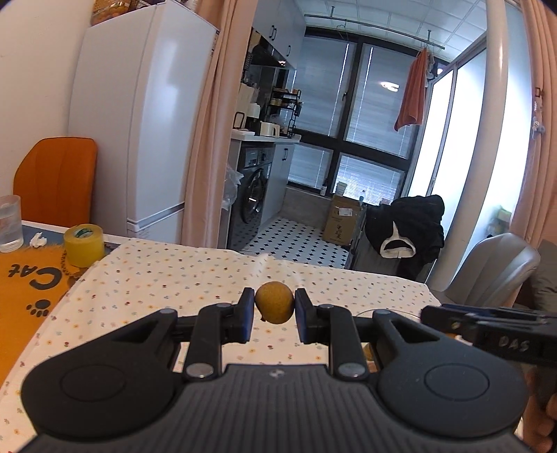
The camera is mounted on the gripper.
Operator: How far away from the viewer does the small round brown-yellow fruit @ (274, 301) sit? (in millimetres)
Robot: 128 mm
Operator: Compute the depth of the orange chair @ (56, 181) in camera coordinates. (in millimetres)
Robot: 733 mm
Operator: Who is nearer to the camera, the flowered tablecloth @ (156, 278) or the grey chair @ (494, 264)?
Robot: the flowered tablecloth
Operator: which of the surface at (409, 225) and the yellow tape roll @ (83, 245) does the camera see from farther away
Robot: the surface at (409, 225)
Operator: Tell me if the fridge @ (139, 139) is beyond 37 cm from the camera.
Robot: yep
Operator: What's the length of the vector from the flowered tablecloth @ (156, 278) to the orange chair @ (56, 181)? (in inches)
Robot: 31.7 in
